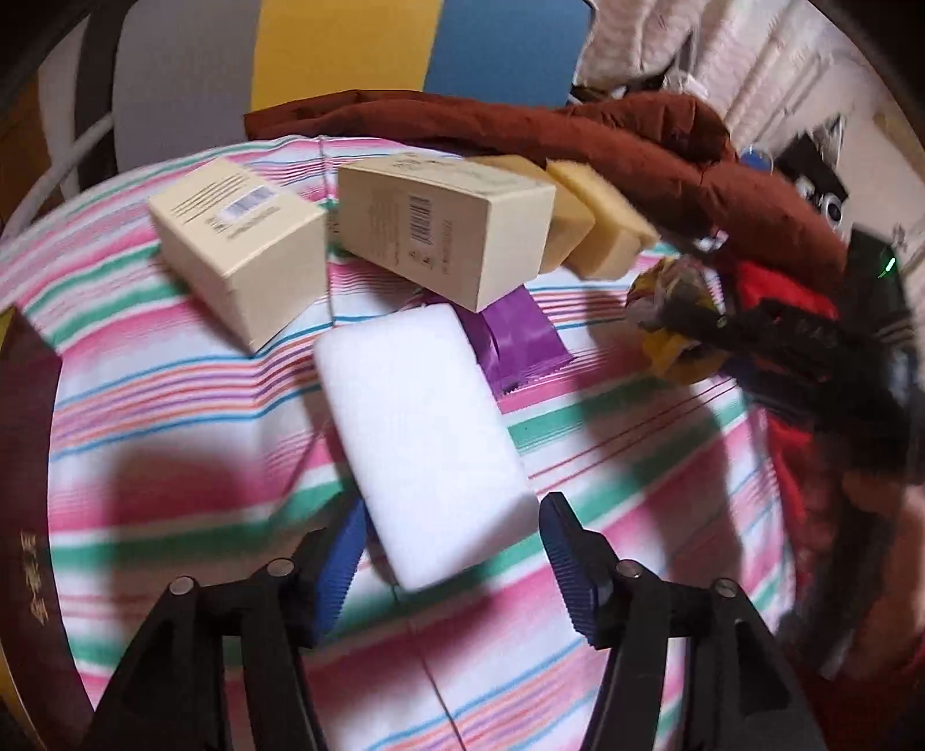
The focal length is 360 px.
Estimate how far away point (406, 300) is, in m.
0.166
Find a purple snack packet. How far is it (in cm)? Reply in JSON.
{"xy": [521, 342], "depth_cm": 15.1}
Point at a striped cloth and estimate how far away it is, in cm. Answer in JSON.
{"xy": [173, 404], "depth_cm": 12.2}
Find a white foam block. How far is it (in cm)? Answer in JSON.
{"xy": [422, 440], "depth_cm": 11.7}
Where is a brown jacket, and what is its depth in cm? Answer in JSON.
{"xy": [577, 132], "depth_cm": 23.1}
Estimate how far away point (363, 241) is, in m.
0.154
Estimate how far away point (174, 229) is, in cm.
10.2
